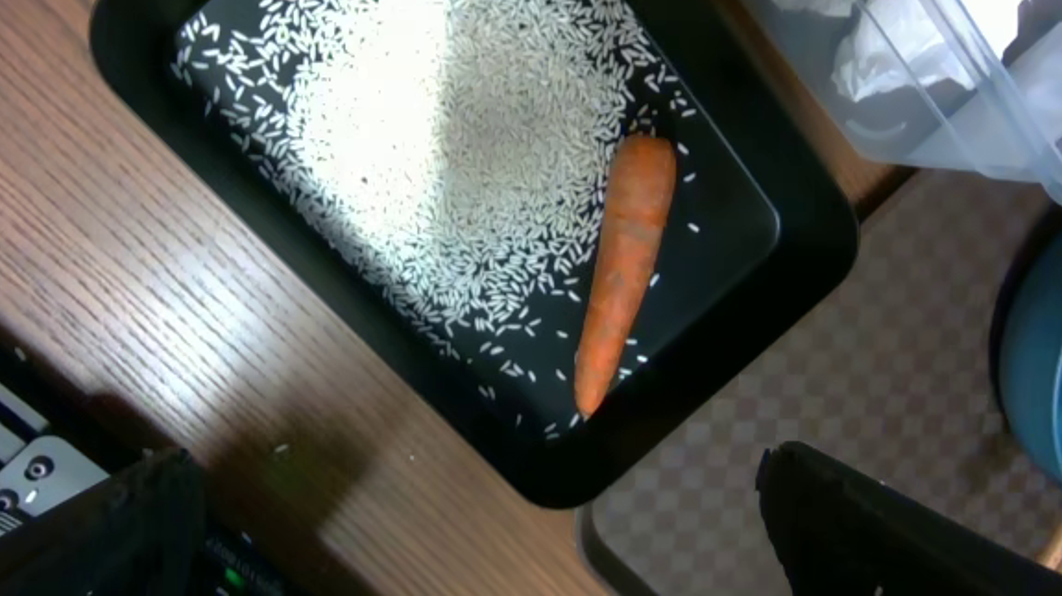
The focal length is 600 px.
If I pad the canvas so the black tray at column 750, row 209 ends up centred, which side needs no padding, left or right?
Left

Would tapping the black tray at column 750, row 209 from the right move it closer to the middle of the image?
Yes

